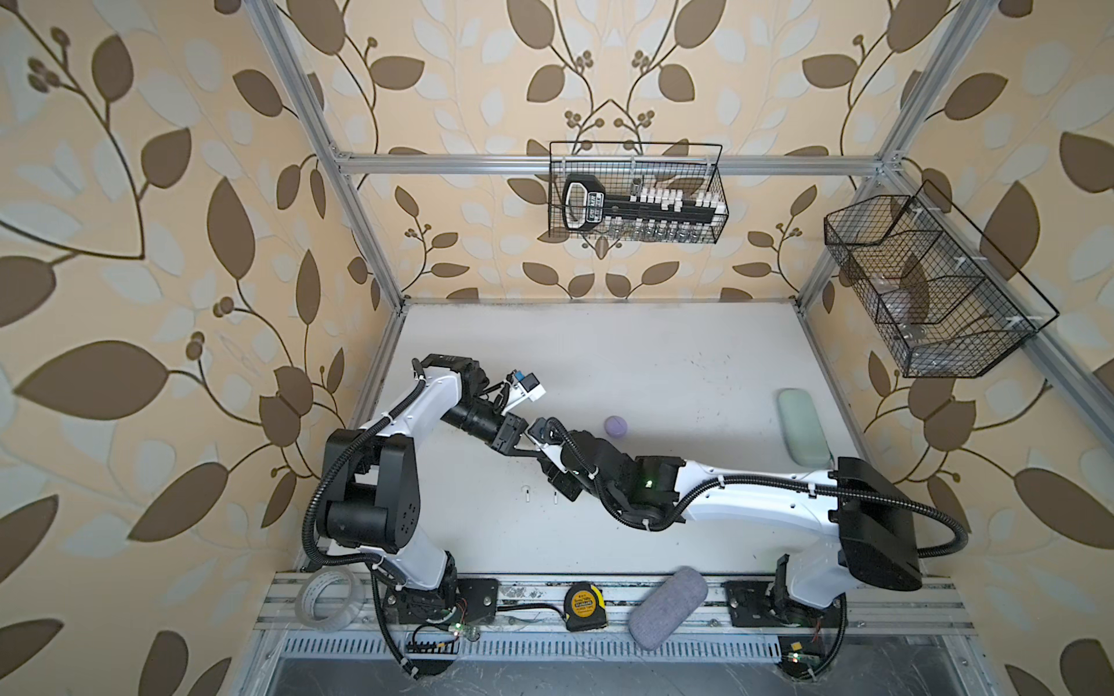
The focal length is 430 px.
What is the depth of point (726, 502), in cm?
50.6
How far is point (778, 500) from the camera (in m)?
0.47
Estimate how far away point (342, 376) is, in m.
1.00
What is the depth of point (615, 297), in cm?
125.5
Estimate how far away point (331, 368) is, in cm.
96.2
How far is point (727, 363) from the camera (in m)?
1.09
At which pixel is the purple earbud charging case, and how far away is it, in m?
(615, 426), 0.967 m
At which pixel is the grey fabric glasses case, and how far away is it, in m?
(669, 606), 0.716 m
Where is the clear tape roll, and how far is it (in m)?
(327, 597), 0.771 m
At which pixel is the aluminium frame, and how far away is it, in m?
(296, 606), 0.716 m
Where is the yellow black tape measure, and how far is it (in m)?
(584, 603), 0.725 m
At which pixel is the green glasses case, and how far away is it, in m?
(806, 438), 0.939 m
